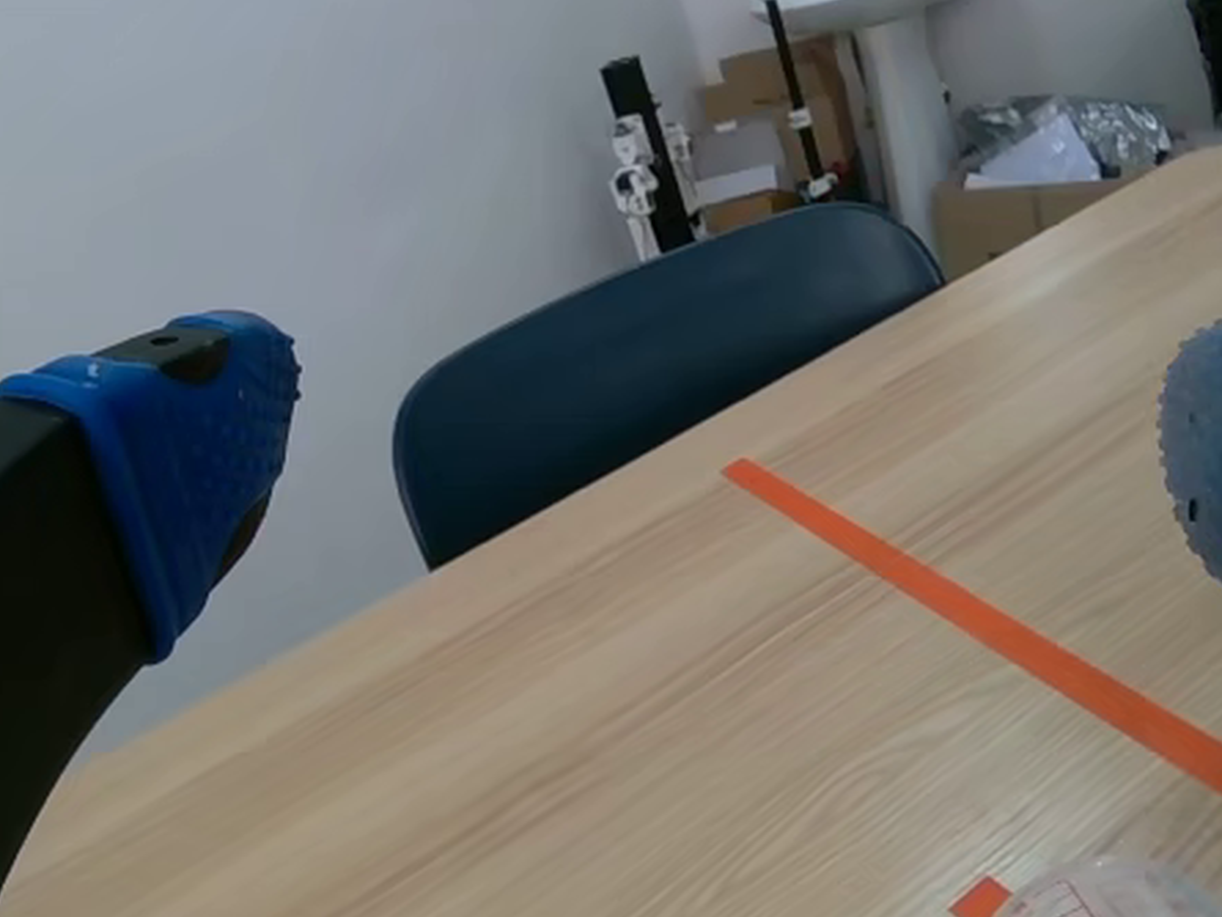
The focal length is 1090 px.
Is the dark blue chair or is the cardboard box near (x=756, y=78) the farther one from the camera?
cardboard box
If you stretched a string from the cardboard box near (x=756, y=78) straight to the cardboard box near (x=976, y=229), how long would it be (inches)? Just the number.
26.1
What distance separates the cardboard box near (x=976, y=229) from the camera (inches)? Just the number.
91.2
